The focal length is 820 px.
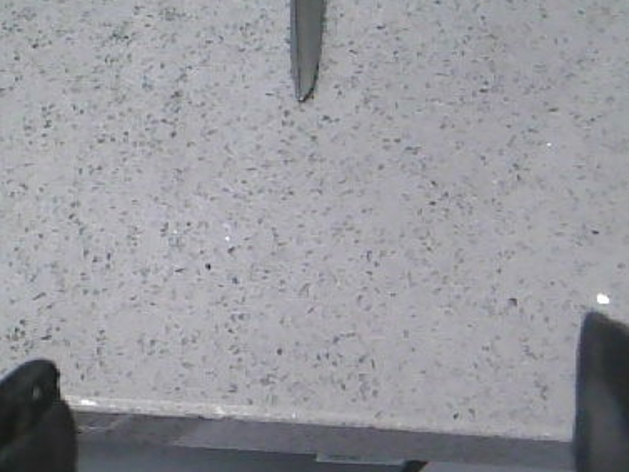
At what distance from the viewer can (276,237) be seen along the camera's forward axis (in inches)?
11.07

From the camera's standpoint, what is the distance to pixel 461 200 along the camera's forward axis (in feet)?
0.974

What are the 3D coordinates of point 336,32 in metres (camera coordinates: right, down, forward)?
(0.009, -0.082, 0.329)

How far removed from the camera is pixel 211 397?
253 millimetres

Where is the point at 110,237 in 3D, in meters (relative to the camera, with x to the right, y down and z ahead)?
(-0.068, 0.000, 0.274)

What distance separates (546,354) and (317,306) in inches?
3.01

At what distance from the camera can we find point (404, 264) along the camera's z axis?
0.282 meters

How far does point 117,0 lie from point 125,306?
131 mm

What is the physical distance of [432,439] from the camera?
26.1cm

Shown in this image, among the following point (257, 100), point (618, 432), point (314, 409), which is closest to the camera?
point (618, 432)

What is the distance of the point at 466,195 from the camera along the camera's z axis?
0.299 metres

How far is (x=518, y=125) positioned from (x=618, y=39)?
0.070 metres

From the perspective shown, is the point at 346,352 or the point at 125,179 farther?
the point at 125,179

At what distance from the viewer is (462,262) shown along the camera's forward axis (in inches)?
11.23

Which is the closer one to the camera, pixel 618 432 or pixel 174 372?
pixel 618 432

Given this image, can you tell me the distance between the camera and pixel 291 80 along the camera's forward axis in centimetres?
31.4

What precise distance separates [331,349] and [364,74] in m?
0.115

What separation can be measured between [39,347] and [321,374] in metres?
0.087

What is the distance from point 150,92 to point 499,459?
0.177 m

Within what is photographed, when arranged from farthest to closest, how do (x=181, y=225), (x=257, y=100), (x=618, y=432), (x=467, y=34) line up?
(x=467, y=34) → (x=257, y=100) → (x=181, y=225) → (x=618, y=432)

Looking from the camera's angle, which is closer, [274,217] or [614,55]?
[274,217]

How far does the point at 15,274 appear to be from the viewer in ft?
0.866

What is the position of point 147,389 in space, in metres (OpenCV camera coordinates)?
(-0.050, 0.046, 0.252)
